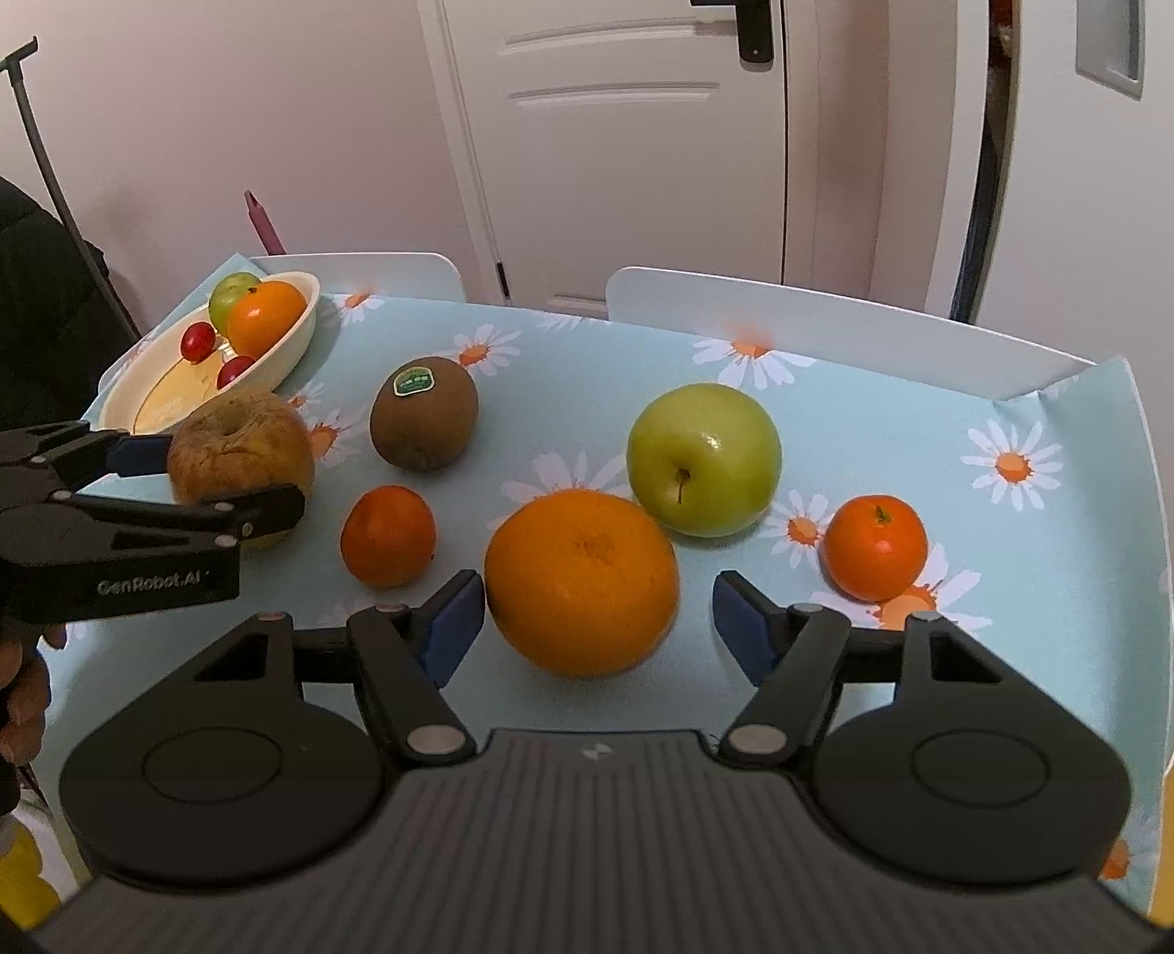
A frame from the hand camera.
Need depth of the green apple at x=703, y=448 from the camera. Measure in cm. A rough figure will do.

Approximately 17 cm.

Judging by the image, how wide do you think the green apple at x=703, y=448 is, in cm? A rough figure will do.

Just about 5 cm.

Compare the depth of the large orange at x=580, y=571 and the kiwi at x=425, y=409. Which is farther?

I think the kiwi.

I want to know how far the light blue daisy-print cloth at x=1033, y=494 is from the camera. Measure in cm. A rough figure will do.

About 18 cm from the camera.

